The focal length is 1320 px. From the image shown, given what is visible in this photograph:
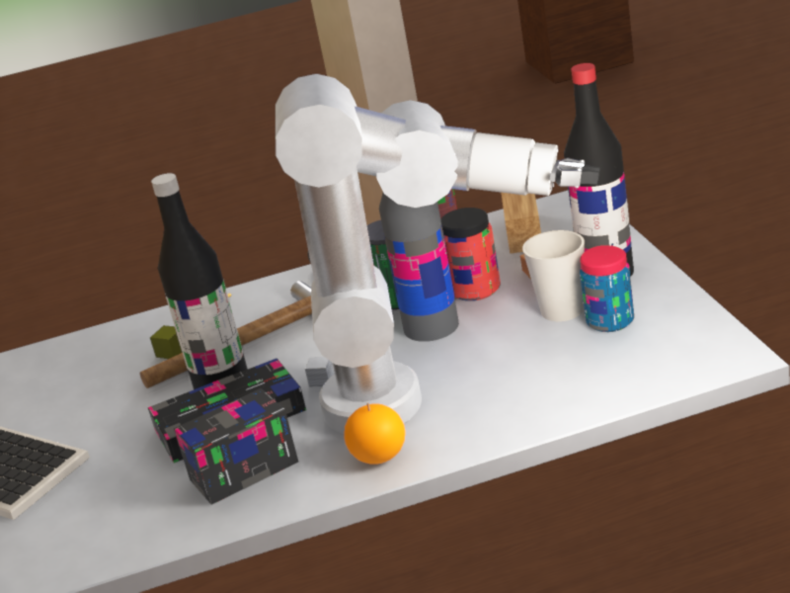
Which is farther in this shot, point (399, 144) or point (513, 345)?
point (513, 345)

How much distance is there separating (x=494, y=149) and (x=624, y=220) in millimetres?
334

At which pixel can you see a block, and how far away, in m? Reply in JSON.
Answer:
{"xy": [166, 342], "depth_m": 1.829}

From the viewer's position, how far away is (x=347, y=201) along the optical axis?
1.476 metres

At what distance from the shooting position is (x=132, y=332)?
76.13 inches

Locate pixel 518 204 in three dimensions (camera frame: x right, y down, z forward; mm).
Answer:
(183, -136, 1953)

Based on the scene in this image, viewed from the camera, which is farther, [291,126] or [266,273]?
[266,273]

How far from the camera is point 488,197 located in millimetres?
3951

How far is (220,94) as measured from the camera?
5226 millimetres

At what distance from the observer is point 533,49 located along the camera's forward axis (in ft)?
15.697

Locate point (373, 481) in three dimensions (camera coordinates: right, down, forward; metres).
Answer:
(-0.024, 0.211, 1.510)

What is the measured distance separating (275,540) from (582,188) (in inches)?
24.51

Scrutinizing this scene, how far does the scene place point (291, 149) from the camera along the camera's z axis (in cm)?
142.1

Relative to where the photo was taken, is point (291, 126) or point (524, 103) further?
point (524, 103)

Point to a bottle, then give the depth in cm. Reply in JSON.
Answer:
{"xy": [602, 150], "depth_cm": 171.8}

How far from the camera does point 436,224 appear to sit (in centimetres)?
170.0

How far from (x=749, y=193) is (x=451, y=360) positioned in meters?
2.192

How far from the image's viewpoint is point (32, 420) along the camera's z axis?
1.765m

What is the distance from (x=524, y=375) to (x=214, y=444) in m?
0.401
